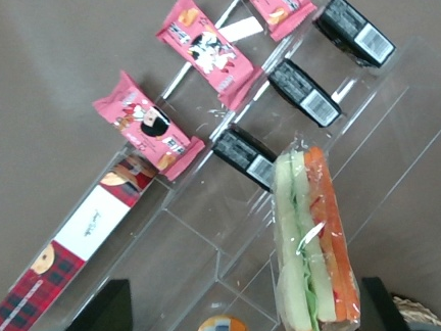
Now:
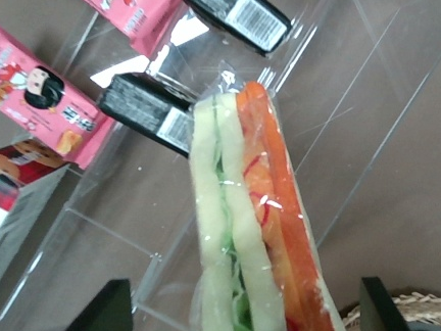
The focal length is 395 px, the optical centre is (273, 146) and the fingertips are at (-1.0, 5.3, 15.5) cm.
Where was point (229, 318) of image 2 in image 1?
[302, 287]
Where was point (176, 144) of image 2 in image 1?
[258, 178]
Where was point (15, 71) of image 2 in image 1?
[137, 108]
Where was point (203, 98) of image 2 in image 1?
[283, 154]
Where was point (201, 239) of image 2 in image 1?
[284, 243]
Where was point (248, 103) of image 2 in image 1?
[312, 161]
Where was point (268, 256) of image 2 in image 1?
[323, 256]
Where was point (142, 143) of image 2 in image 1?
[212, 166]
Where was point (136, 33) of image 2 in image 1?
[225, 91]
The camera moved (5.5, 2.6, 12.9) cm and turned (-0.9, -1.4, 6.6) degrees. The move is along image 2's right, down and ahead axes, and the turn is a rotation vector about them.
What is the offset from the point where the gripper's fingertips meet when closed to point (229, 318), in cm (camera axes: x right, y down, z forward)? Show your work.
In image 1: (302, 287)
Lens distortion: small
With the camera's turn undone = (302, 287) rotated by (0.9, 1.4, -6.6) degrees = (327, 276)
Parallax in x = 327 - 229 = 98 px
Pixels from centre = 327 - 273 = 54 px
Depth = (focal length * move right - pixels from centre * move ahead) / parallax = (395 * 5.5 - 54 * 12.9) / 98 = (2172.5 - 696.6) / 98 = 1475.9 / 98 = 15.1 cm
Right of the camera = (x - centre x) * depth / focal length = (229 - 273) * 15.1 / 395 = -1.7 cm
Down from the camera = (y - centre y) * depth / focal length = (318 - 146) * 15.1 / 395 = 6.6 cm
From the fingertips = (right, down, depth) - fingertips = (-1.7, 6.6, 15.1) - (-1.0, 5.3, 15.5) = (-0.7, 1.3, -0.4) cm
Between the fingers? maybe
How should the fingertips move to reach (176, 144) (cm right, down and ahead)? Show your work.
In image 1: (258, 178)
Lens distortion: small
With the camera's turn undone = (258, 178) rotated by (0.9, 1.4, -6.6) degrees = (271, 173)
Parallax in x = 271 - 176 = 95 px
Pixels from centre = 271 - 273 = -2 px
Depth = (focal length * move right - pixels from centre * move ahead) / parallax = (395 * 5.5 - (-2) * 12.9) / 95 = (2172.5 - (-25.8)) / 95 = 2198.3 / 95 = 23.1 cm
Right of the camera = (x - centre x) * depth / focal length = (176 - 273) * 23.1 / 395 = -5.7 cm
Down from the camera = (y - centre y) * depth / focal length = (144 - 146) * 23.1 / 395 = -0.1 cm
From the fingertips = (right, down, depth) - fingertips = (-5.7, -0.1, 23.1) - (-1.0, 5.3, 15.5) = (-4.7, -5.4, 7.6) cm
Between the fingers? no
